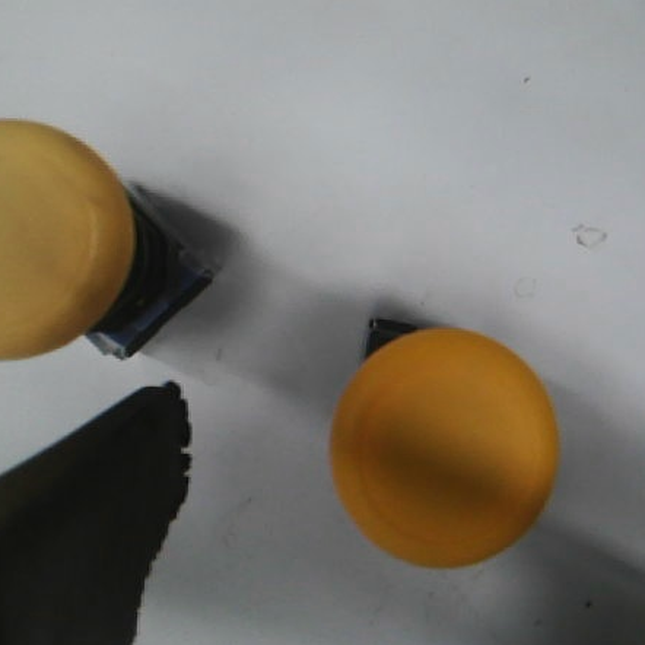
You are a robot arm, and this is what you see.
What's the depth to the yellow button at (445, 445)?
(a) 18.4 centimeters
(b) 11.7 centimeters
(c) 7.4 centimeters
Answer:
b
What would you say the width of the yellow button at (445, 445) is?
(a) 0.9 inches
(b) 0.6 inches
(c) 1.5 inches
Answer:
c
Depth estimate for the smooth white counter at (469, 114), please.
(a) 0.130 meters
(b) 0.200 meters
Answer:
b
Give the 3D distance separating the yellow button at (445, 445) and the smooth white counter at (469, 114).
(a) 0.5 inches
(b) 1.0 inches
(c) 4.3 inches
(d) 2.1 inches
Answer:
c
